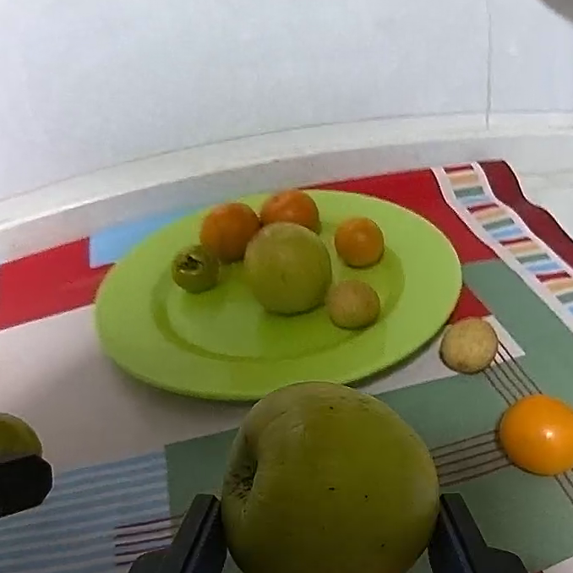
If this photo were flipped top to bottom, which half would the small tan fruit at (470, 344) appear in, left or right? right
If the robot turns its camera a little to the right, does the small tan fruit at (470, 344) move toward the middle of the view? yes
